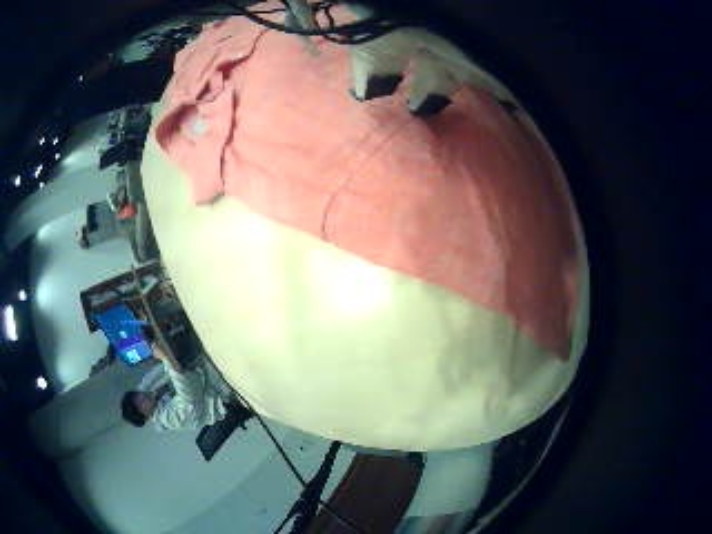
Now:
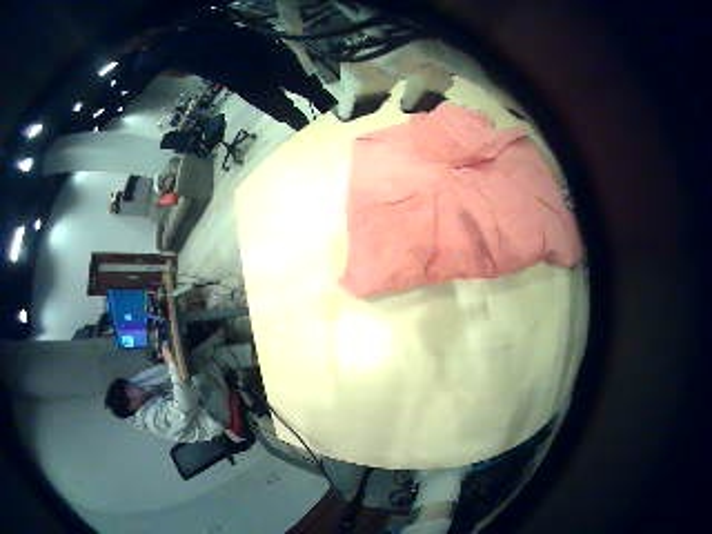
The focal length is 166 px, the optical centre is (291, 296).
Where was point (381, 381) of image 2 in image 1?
[266, 294]
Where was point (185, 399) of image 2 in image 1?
[188, 389]
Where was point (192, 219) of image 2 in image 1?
hidden
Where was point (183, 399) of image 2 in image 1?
[186, 390]
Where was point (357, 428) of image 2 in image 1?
[285, 383]
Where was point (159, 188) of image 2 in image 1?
[114, 205]
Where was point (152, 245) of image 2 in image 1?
[131, 262]
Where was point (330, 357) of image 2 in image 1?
[213, 283]
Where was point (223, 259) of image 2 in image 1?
hidden
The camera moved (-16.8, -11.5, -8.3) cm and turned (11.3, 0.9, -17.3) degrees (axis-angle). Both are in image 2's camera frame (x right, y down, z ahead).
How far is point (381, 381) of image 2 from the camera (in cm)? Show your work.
Same point in image 1: (266, 294)
Lens distortion: too large to triangulate
Estimated depth ≈ 22.4 cm
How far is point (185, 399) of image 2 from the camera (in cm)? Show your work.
Same point in image 1: (188, 389)
Lens distortion: too large to triangulate
Estimated depth ≈ 74.3 cm
